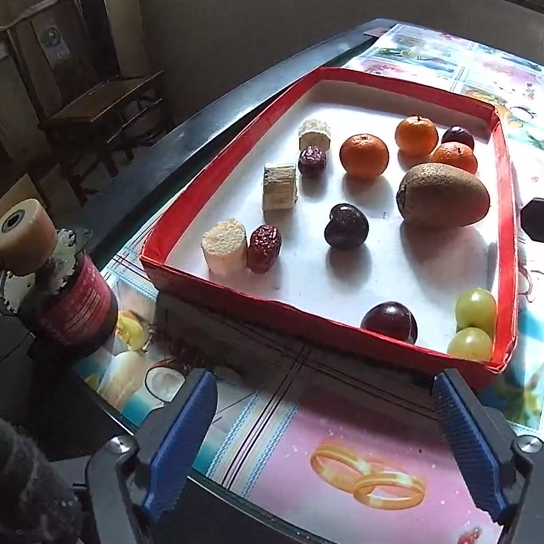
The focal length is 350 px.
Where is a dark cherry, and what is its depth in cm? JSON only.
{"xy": [345, 225], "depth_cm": 19.8}
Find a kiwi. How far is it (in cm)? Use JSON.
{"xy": [444, 195], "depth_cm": 19.5}
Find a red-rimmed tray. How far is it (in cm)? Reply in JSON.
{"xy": [221, 173], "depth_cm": 23.7}
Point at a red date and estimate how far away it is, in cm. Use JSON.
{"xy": [312, 162], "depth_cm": 24.0}
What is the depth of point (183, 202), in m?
0.21
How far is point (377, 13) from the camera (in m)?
1.07
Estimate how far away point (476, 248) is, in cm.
21.8
